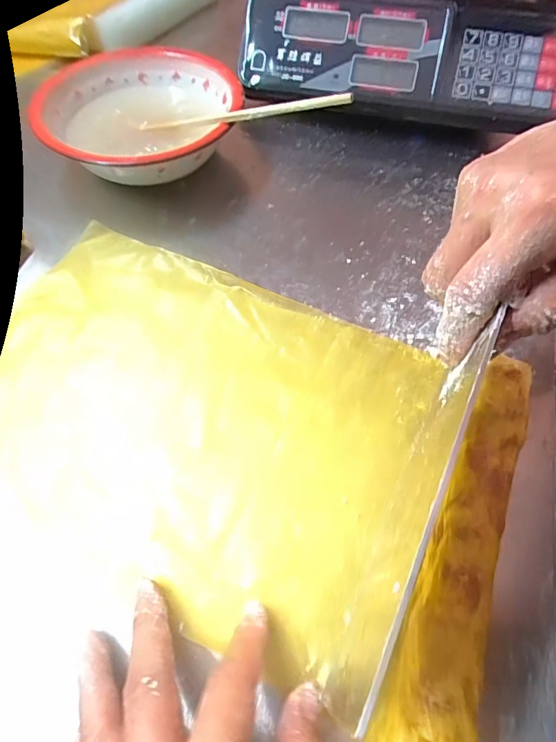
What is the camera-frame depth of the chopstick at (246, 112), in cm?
34.4
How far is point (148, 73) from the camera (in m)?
0.36
